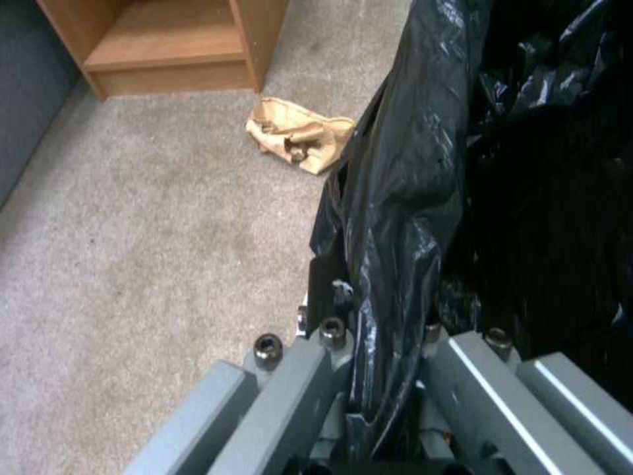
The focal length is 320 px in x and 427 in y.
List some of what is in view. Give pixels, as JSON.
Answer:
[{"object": "black liner", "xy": [396, 198]}]

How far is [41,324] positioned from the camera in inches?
19.09

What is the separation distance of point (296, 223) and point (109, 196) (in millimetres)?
362

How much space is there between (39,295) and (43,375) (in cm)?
11.6

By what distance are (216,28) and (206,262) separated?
39.2cm

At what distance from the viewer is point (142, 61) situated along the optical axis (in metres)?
0.64

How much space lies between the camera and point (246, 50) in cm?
60.1

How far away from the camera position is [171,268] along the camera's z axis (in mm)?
492

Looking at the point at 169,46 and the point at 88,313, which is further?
the point at 169,46

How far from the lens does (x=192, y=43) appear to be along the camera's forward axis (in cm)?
64.0

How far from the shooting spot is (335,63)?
649 mm

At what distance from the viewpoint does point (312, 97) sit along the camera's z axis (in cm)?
61.1

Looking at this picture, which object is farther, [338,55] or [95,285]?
[338,55]

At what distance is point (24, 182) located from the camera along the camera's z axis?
63.5cm

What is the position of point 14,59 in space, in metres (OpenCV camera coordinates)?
(-0.589, -0.276, 0.620)

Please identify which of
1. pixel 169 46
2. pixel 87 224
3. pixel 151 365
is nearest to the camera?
pixel 151 365

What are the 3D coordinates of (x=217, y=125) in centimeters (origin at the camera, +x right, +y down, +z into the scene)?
(-18.9, -17.5, 62.1)

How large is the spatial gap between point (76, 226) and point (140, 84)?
0.27 m
